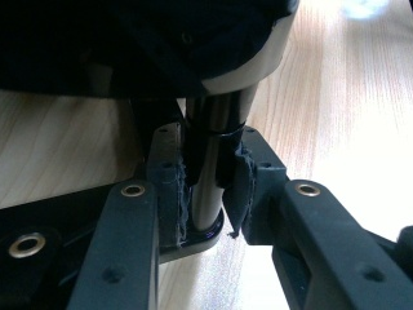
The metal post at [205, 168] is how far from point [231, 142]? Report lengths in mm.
Roughly 12 mm.
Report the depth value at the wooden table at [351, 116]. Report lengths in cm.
19.1 cm or so.
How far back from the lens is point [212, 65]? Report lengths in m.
Roughly 0.060 m from the viewpoint.
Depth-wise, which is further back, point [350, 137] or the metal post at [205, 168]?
Point [350, 137].
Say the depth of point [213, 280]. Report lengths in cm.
About 12.1 cm.
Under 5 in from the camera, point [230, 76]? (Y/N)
Y.
